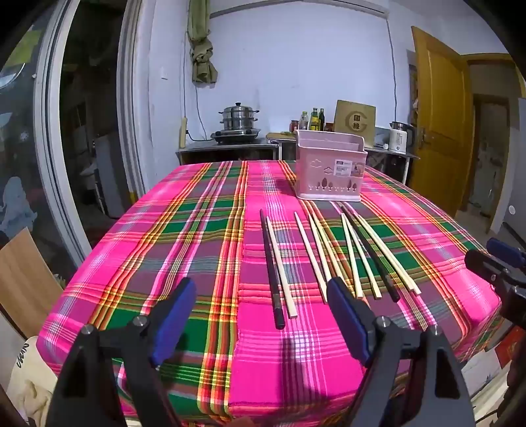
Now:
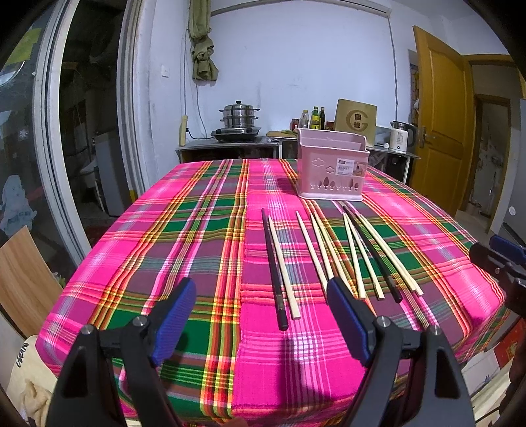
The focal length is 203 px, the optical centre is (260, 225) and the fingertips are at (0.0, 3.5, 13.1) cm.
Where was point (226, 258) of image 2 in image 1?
[224, 258]
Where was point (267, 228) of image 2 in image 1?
[265, 229]
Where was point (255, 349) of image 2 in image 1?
[252, 347]
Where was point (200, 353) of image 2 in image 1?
[198, 351]
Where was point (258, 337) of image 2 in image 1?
[255, 335]
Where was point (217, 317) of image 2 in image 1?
[214, 316]
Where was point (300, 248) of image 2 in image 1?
[298, 248]
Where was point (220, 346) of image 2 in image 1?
[217, 345]
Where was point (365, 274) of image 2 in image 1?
[362, 273]
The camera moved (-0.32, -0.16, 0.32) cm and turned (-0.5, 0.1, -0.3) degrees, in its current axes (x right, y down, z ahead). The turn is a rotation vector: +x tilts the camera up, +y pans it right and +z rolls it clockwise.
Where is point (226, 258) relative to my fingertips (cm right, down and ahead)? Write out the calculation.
Same point in image 1: (224, 258)
Lens distortion: small
With the camera's turn undone = (224, 258) rotated by (0.5, -0.1, 0.3) degrees = (224, 256)
Parallax in x = 224 - 226 = -2 px, too small to triangulate
Estimated depth: about 24.7 cm
Right of the camera = (x - centre x) * depth / focal length = (226 - 260) * 24.7 / 203 = -4.1 cm
Down from the camera = (y - centre y) * depth / focal length = (258 - 225) * 24.7 / 203 = 4.0 cm
Offset = (right, down, depth) - fingertips = (-4.1, 4.0, 24.7) - (0.0, 3.5, 13.1) = (-4.1, 0.5, 11.6) cm
Is that point where the fingertips would close? no
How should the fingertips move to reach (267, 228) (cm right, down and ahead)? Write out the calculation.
Same point in image 1: (265, 229)
Lens distortion: small
With the camera's turn undone = (265, 229) rotated by (0.5, -0.1, 0.3) degrees = (265, 227)
Parallax in x = 265 - 267 = -2 px, too small to triangulate
Estimated depth: about 30.4 cm
Right of the camera = (x - centre x) * depth / focal length = (267 - 260) * 30.4 / 203 = 1.0 cm
Down from the camera = (y - centre y) * depth / focal length = (228 - 225) * 30.4 / 203 = 0.4 cm
Offset = (right, down, depth) - fingertips = (1.0, 0.4, 30.4) - (0.0, 3.5, 13.1) = (1.0, -3.1, 17.3) cm
Is that point where the fingertips would close? no
